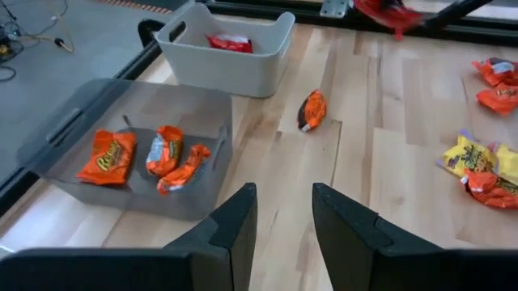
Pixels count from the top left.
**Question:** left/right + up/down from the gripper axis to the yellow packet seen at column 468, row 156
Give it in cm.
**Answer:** The gripper should go 24.5 centimetres to the right and 6.4 centimetres down.

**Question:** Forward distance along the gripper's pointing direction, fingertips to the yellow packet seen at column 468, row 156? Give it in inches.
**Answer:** Looks like 8.0 inches.

